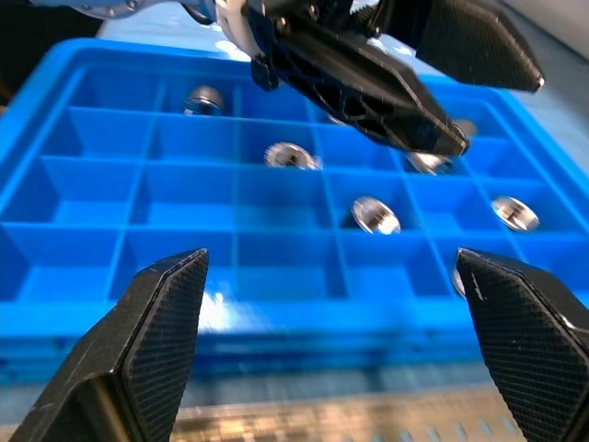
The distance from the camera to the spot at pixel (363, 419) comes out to 16.8 cm.
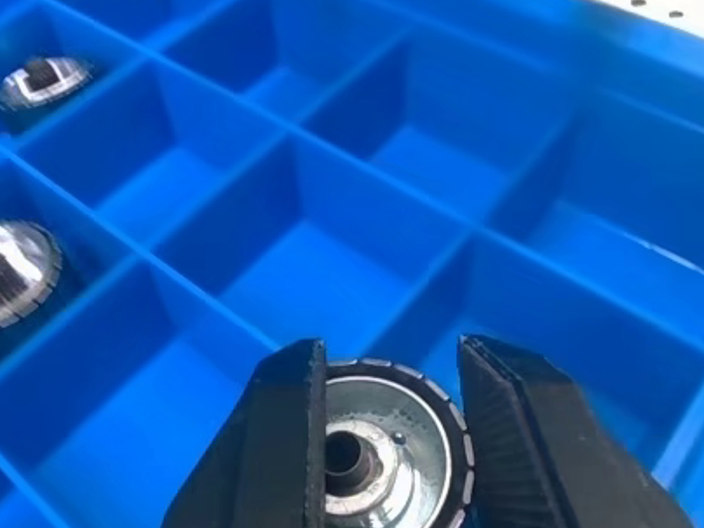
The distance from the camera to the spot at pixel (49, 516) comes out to 11.8 cm.
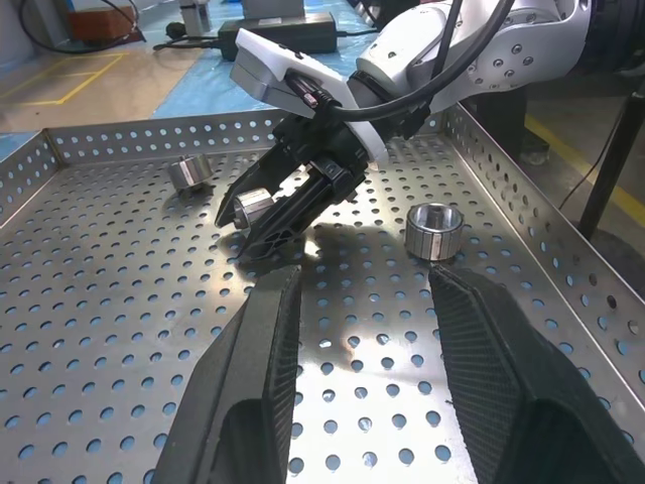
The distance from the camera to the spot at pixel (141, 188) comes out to 35.6 cm.
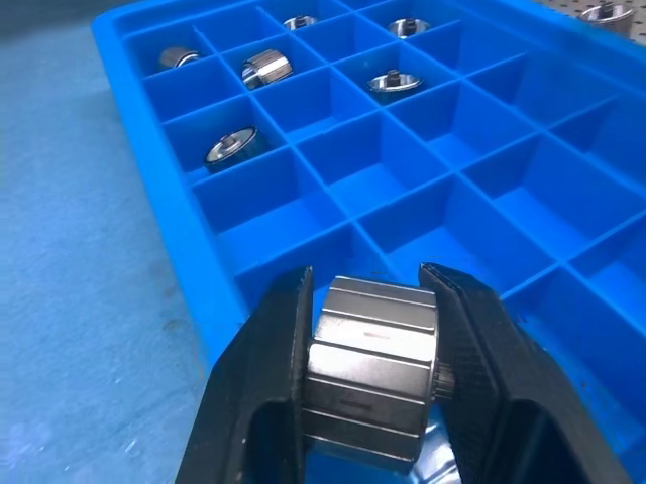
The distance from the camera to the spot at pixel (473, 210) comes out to 16.8 cm.
